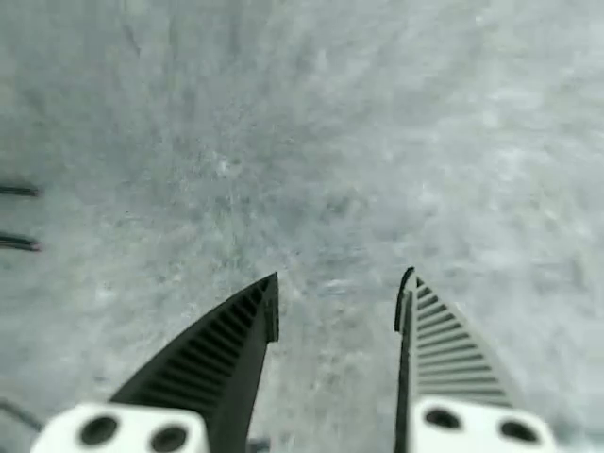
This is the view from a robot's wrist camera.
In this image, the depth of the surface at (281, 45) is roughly 16 centimetres.
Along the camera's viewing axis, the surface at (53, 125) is 17 centimetres out.
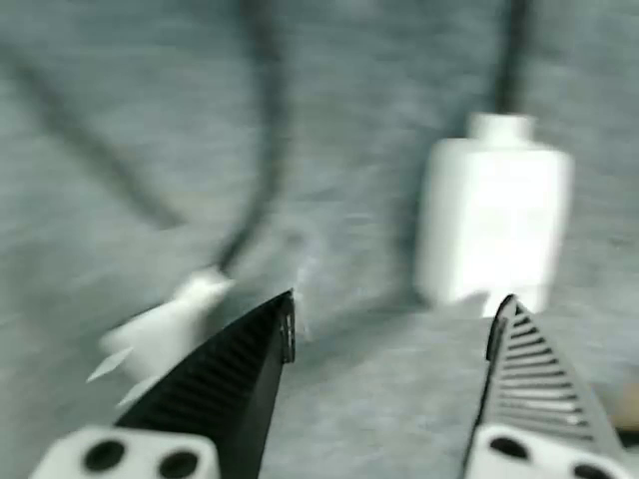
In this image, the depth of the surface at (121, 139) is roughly 12 centimetres.
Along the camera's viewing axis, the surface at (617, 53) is 12 centimetres out.
